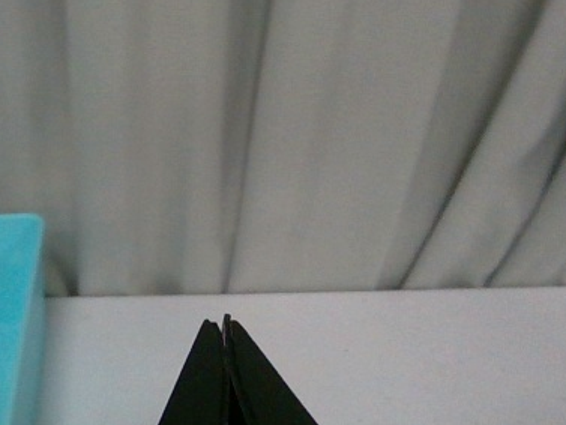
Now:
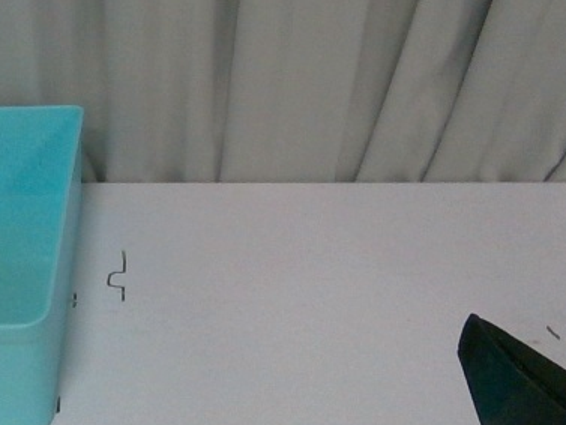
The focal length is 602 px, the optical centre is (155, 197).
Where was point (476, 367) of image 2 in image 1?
on the gripper
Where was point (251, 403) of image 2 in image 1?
out of view
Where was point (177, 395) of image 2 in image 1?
out of view
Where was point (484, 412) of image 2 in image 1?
on the gripper
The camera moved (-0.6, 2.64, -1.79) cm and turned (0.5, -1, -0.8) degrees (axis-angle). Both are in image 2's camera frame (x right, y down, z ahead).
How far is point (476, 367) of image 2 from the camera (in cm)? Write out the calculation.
Same point in image 1: it moves with the camera, so can't triangulate
Depth by eye ≈ 9.7 cm
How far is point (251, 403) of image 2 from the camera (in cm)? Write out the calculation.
Same point in image 1: out of view, so can't triangulate
Depth by eye ≈ 41.1 cm
